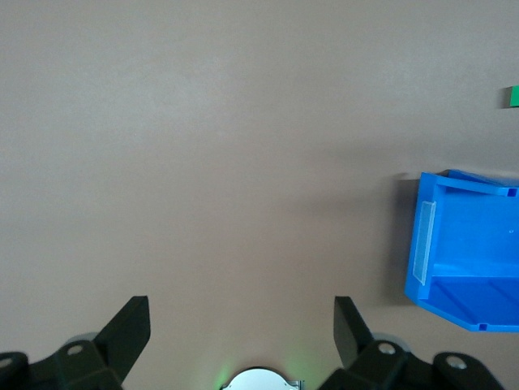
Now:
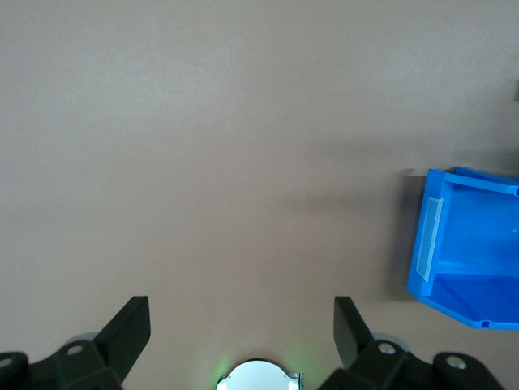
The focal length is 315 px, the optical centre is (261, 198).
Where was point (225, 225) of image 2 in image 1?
[222, 233]
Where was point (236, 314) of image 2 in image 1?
[235, 321]
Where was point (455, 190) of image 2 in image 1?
[448, 193]
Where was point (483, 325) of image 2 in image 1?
[481, 328]
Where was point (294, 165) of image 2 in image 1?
[288, 172]
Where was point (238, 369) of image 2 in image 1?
[239, 378]
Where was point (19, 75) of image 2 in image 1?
[16, 91]
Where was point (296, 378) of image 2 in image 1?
[297, 385]
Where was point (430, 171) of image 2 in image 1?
[422, 174]
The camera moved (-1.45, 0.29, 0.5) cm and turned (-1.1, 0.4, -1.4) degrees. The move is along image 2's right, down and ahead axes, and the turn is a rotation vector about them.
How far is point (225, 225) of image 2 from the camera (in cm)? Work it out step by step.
In image 1: (222, 233)
Lens distortion: small
Corrected for the turn = (222, 233) rotated by (1.1, -0.4, 1.4) degrees = (219, 226)
Shift in x = 219 - 225 = -6 px, too small to triangulate
Depth by eye: about 62.7 cm
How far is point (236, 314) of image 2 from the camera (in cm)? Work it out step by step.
In image 1: (235, 321)
Lens distortion: small
Corrected for the turn = (235, 321) rotated by (1.1, -0.4, 1.4) degrees = (230, 313)
Shift in x = 230 - 236 = -6 px, too small to triangulate
Depth by eye: about 68.1 cm
